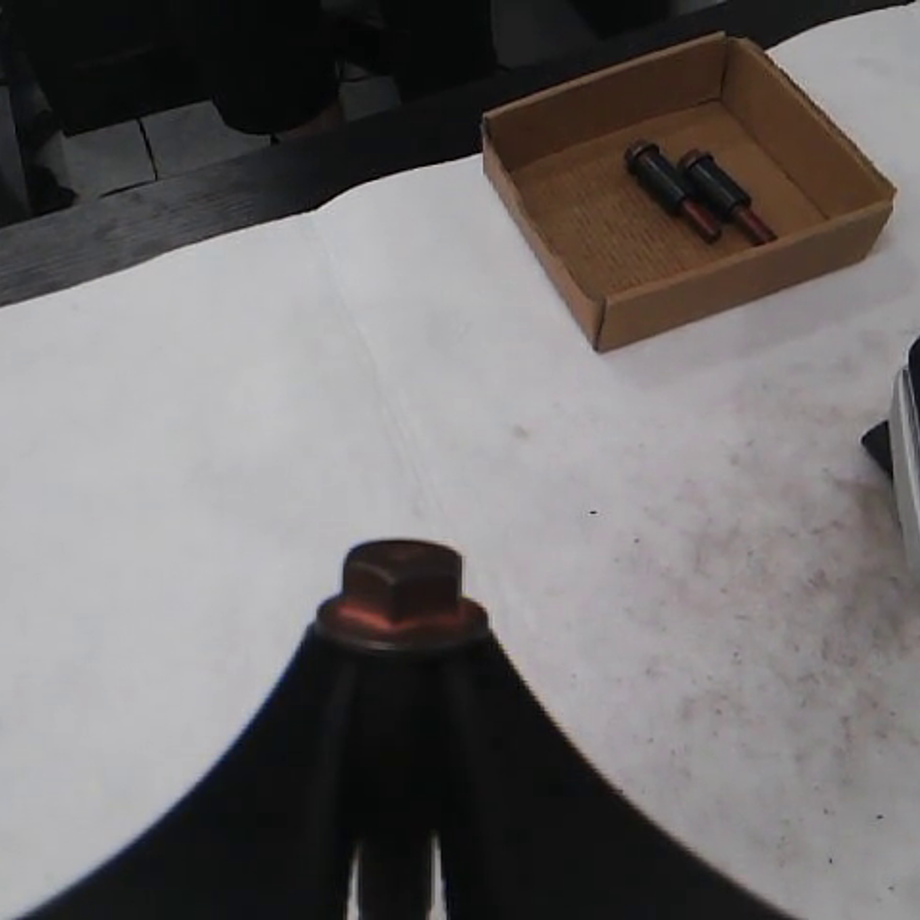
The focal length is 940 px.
Before the grasp: does the cardboard box fit within a 10 centimetres grip aperture? (Y/N)
Answer: N.
Pick the nearer of the bolt and the cardboard box. Tell me briefly.
Answer: Should be the bolt.
